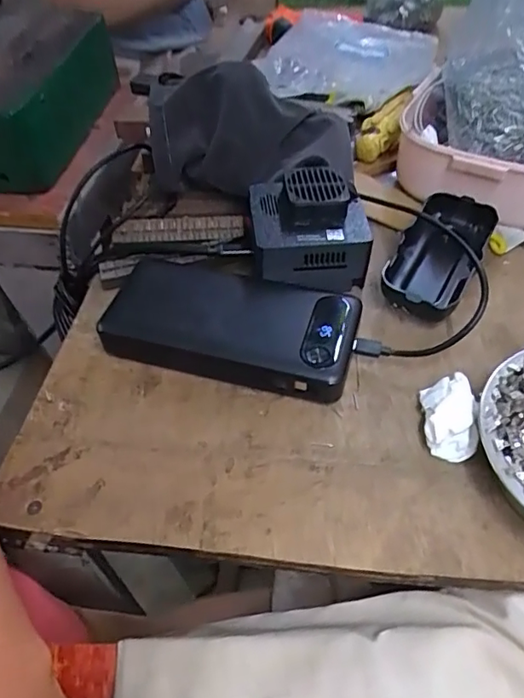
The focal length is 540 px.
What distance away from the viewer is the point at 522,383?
28.7cm

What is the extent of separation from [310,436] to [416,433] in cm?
5.9

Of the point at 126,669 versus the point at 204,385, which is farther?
the point at 204,385

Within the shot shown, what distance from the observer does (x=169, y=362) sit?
333 mm

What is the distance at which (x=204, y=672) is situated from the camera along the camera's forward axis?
0.849 feet

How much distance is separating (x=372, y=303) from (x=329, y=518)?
15.3 centimetres

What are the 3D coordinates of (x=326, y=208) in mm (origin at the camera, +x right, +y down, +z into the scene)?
(42, -91, 345)

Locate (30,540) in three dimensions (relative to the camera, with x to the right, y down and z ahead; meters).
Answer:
(-0.121, 0.101, 0.284)

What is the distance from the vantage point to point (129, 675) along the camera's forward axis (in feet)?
0.843

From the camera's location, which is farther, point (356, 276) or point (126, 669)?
point (356, 276)

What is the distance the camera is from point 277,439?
0.990 ft

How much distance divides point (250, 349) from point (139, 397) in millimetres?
74

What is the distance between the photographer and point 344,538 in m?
0.267

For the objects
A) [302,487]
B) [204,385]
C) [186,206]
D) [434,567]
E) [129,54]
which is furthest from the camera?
[129,54]

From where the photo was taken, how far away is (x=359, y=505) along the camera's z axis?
0.278m

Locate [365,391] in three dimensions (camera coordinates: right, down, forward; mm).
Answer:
(61, 26, 321)

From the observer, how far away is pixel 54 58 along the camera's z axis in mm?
578

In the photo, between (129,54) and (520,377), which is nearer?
(520,377)

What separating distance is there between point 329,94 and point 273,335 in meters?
0.300

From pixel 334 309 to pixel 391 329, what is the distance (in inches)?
2.06

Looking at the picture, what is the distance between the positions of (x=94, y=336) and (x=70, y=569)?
14.3 cm

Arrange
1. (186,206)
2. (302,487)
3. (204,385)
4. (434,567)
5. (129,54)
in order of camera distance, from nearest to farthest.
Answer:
(434,567) → (302,487) → (204,385) → (186,206) → (129,54)

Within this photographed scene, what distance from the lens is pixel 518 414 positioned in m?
0.277
